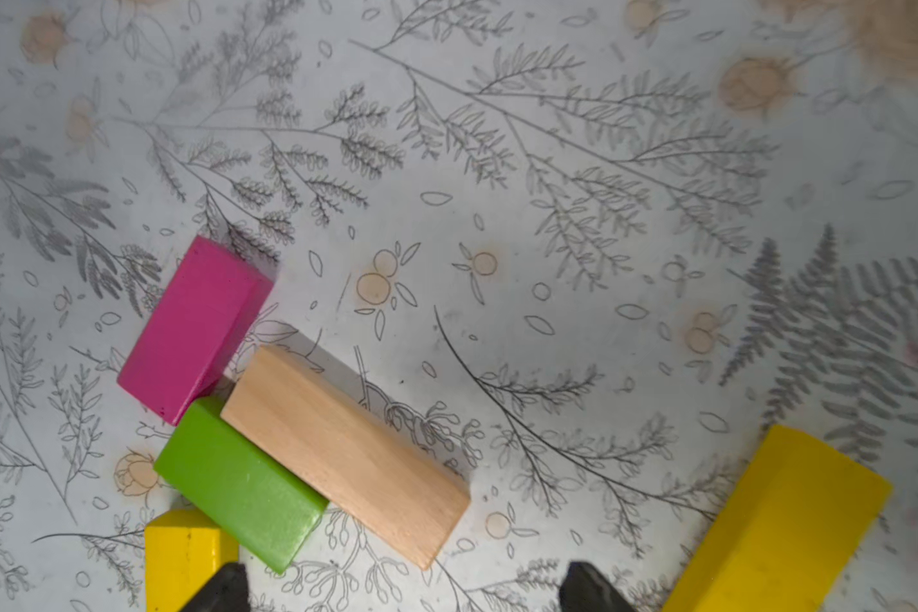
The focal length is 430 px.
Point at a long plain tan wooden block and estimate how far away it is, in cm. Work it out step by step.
Position in the image: (345, 454)
Opposite edges: (240, 377), (451, 532)
Size in the image = √((451 − 240)² + (532 − 377)²) = 262 px
True size ≈ 9.0 cm
Distance from the camera = focal length × true size ÷ size in the image = 430 × 9.0 ÷ 262 = 14.8 cm
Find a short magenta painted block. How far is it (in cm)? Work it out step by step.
Position in the image: (195, 332)
Opposite edges: (149, 408), (237, 256)
Size in the image = √((237 − 149)² + (408 − 256)²) = 176 px
True size ≈ 6.2 cm
Distance from the camera = focal length × true size ÷ size in the image = 430 × 6.2 ÷ 176 = 15.1 cm
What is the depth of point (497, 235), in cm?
15.8
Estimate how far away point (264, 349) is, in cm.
15.6
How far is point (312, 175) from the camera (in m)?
0.166
